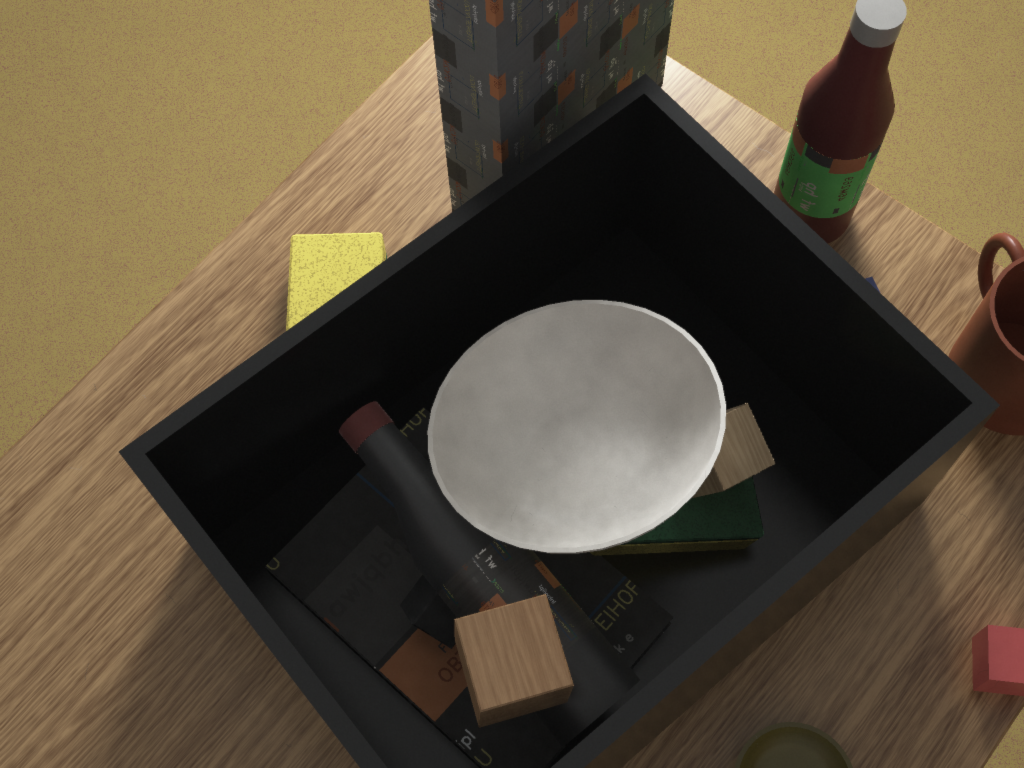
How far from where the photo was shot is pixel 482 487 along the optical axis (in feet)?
2.70

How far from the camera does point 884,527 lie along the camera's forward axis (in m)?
0.87

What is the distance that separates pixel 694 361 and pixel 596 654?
182mm

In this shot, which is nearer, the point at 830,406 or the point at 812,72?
the point at 830,406

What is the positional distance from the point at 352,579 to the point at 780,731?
0.29m

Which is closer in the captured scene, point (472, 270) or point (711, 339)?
point (472, 270)

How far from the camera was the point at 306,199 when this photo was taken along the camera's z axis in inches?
40.87

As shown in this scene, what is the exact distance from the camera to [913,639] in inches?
35.24

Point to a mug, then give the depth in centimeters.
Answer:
[989,343], 88.5 centimeters

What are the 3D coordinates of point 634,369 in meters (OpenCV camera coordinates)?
(0.076, -0.009, 0.854)

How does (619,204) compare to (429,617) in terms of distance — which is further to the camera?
(619,204)

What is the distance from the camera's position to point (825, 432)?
95.1cm

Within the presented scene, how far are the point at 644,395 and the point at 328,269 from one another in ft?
0.86

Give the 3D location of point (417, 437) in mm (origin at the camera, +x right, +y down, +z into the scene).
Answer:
(-65, 37, 937)

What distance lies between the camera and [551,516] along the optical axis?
2.680 feet

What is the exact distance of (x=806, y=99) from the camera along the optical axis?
0.90 m

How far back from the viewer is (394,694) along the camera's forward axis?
2.899ft

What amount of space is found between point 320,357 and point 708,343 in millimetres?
296
